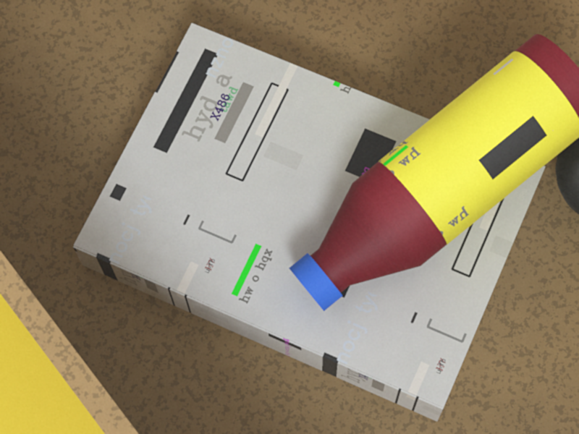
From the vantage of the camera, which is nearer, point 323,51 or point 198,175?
point 198,175

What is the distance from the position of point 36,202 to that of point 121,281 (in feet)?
0.238

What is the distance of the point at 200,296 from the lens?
758mm

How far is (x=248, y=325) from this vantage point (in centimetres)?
75.7

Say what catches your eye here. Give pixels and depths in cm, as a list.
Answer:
- book [269, 200]: 77.6 cm

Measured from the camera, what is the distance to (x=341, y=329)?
75.1 cm

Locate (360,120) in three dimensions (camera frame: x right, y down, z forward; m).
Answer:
(0.041, -0.056, 0.792)

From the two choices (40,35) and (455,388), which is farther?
(40,35)

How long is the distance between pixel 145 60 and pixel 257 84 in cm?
8.5

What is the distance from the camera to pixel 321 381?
0.777 meters

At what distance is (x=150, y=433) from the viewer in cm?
76.8

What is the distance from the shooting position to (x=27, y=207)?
32.04 inches

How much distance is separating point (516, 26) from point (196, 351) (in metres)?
0.282

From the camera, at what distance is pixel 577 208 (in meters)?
0.774

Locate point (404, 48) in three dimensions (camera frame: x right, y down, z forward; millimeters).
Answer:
(71, -104, 845)

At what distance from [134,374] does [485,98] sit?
0.251m

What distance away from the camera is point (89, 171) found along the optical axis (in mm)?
821

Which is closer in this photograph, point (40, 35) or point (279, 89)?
point (279, 89)
